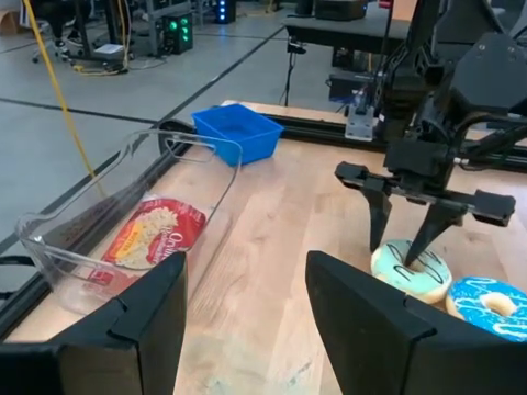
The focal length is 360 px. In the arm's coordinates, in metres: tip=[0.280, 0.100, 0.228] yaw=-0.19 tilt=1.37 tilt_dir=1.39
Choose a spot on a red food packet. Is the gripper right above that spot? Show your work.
Red food packet: pixel (161, 229)
Spot straight below the gripper: below the image
Gap right in the image ≈ -0.080 m
Gap up in the image ≈ 0.283 m
Image right, in the arm's axes = (cos(yaw), sin(yaw)) = (cos(-0.19), sin(-0.19)) = (0.982, -0.189)
Image up, in the arm's axes = (-sin(yaw), cos(yaw)) = (0.189, 0.982)
Move = gap right * image right + gap up * image up = -0.080 * (0.982, -0.189) + 0.283 * (0.189, 0.982) = (-0.025, 0.293) m
New position = tip + move = (0.280, 0.100) + (-0.025, 0.293) = (0.255, 0.393) m
Length of the move = sqrt((-0.025)^2 + 0.293^2) = 0.294 m
Lined up (within 0.02 m)? 0.294 >= 0.02, so no
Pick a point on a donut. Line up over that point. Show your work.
Donut: pixel (423, 280)
Spot straight below the gripper: below the image
Gap right in the image ≈ 0.210 m
Gap up in the image ≈ 0.194 m
Image right, in the arm's axes = (cos(yaw), sin(yaw)) = (cos(-0.19), sin(-0.19)) = (0.982, -0.189)
Image up, in the arm's axes = (-sin(yaw), cos(yaw)) = (0.189, 0.982)
Move = gap right * image right + gap up * image up = 0.210 * (0.982, -0.189) + 0.194 * (0.189, 0.982) = (0.243, 0.151) m
New position = tip + move = (0.280, 0.100) + (0.243, 0.151) = (0.523, 0.251) m
Length of the move = sqrt(0.243^2 + 0.151^2) = 0.286 m
Lined up before moving (within 0.02 m)? 0.286 >= 0.02, so no
